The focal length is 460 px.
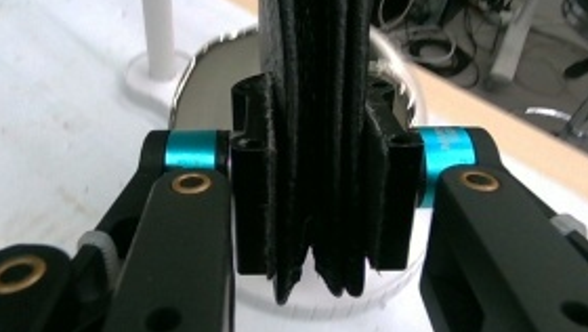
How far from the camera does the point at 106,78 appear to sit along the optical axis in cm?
35.2

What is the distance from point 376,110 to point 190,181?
42 millimetres

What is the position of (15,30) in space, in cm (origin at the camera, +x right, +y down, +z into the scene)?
(-24.2, -11.8, 37.7)

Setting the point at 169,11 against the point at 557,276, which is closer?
the point at 557,276

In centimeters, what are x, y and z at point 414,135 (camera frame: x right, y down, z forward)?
(2.3, -0.6, 8.8)

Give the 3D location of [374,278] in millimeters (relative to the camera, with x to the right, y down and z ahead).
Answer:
(44, 61, 257)

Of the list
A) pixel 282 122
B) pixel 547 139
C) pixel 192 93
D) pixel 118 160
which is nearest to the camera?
pixel 282 122

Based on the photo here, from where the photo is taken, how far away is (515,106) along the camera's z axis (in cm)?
141.9

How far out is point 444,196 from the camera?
79 millimetres

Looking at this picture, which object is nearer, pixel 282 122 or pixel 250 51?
pixel 282 122

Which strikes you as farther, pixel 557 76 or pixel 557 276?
pixel 557 76

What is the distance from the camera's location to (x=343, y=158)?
92 millimetres

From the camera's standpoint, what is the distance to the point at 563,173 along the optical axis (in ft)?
1.194

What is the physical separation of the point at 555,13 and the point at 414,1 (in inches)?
23.33

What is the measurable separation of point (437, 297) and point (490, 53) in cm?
171.0

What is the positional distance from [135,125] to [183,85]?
0.324 feet

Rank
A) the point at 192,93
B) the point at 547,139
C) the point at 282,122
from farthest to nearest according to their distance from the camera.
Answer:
the point at 547,139 > the point at 192,93 > the point at 282,122

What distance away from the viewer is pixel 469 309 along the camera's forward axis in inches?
2.98

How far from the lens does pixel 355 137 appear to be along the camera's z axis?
9.0cm

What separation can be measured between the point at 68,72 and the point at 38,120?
57mm

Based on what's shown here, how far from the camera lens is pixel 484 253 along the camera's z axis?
2.55 inches

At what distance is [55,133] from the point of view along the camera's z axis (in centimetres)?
30.8

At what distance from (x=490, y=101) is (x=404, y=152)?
1464mm
